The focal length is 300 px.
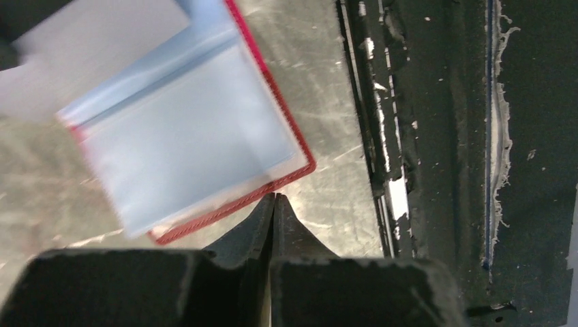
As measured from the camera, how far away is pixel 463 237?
20.1 cm

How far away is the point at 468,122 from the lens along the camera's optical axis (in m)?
0.167

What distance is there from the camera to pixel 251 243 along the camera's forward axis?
85 millimetres

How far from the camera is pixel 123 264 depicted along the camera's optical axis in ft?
0.108

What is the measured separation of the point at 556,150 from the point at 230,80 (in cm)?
19.4

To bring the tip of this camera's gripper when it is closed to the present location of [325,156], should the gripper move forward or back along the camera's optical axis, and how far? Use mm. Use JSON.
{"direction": "forward", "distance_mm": 21}

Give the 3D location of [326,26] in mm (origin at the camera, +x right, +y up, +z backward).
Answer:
(18, 67, -142)

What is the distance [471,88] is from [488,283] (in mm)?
152

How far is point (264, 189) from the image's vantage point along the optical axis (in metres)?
0.167

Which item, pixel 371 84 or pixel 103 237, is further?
pixel 103 237

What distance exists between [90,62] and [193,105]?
4.4cm

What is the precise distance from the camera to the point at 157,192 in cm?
15.1

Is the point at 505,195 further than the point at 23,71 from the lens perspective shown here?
Yes

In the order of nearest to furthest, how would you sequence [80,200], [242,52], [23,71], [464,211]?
1. [23,71]
2. [242,52]
3. [80,200]
4. [464,211]

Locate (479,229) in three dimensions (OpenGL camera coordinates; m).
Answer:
(0.130, -0.044, -0.199)

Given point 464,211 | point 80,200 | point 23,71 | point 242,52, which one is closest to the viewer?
point 23,71

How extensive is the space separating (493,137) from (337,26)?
112 mm

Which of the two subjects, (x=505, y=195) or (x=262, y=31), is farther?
(x=505, y=195)

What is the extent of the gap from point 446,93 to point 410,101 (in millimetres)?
20

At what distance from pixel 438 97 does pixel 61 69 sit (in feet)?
0.575

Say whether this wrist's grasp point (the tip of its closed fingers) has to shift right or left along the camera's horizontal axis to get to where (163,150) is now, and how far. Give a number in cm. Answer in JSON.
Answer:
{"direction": "left", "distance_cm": 5.7}

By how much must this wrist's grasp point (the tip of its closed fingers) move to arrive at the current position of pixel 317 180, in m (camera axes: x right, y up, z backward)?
(0.024, 0.009, -0.027)

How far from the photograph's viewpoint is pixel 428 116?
0.537ft

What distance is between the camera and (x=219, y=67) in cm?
14.0

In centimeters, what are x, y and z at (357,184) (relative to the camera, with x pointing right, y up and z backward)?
(4.2, -1.2, -18.0)

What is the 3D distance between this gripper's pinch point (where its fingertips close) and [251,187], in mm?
17

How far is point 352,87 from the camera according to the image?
155 mm
